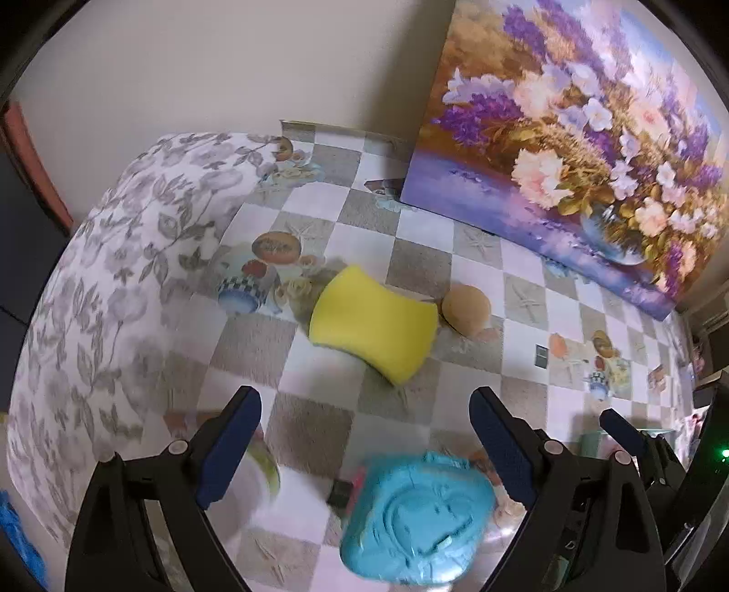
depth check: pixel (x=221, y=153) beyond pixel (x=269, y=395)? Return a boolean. true
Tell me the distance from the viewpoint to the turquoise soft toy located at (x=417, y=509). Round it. 0.12 m
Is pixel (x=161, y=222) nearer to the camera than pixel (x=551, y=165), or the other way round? pixel (x=551, y=165)
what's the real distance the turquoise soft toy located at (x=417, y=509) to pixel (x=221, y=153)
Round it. 0.47 m
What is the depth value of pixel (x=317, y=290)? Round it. 0.26 m
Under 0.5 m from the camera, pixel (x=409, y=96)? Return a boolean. true
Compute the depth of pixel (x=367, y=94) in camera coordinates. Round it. 0.30 m
